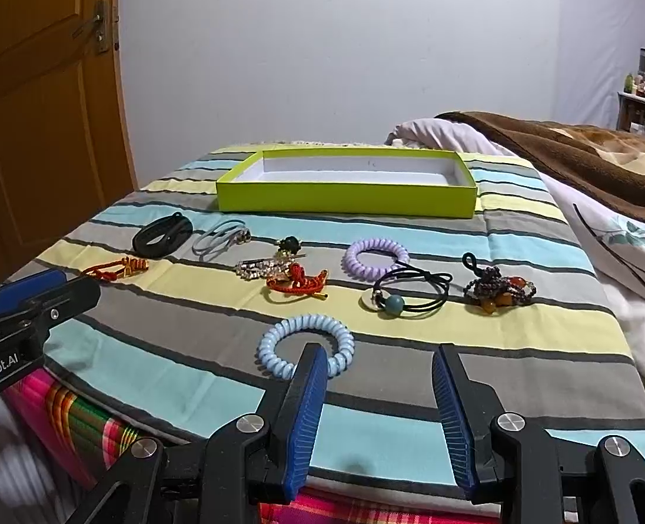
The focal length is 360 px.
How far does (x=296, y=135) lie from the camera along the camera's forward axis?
4.821 feet

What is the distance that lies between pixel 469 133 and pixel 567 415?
704mm

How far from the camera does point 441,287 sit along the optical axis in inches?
9.87

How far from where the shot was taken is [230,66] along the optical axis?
4.180 feet

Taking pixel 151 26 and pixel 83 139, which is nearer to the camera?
pixel 83 139

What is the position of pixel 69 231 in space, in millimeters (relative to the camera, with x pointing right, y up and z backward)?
(-989, 117, -1147)

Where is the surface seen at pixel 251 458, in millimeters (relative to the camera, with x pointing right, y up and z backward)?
(-17, -43, -72)

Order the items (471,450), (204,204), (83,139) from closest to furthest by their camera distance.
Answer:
(471,450) → (204,204) → (83,139)

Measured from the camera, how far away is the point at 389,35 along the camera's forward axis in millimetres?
1305

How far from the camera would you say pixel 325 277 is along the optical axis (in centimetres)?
26.7

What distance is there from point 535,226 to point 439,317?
0.177m

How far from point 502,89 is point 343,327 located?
5.879ft

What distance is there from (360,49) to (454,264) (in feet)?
4.503

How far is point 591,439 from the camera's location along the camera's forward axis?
0.127m

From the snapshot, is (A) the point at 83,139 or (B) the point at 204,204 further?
(A) the point at 83,139

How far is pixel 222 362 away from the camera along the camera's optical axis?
0.203 metres

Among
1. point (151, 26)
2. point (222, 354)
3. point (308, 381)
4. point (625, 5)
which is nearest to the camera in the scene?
point (308, 381)

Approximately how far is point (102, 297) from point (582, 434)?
1.155ft

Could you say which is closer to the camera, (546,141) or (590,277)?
(590,277)

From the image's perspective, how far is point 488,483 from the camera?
0.193 feet

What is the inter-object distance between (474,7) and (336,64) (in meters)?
0.730

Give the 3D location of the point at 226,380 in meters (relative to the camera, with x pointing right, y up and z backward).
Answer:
(-0.055, -0.065, -0.191)

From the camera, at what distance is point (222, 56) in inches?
49.12
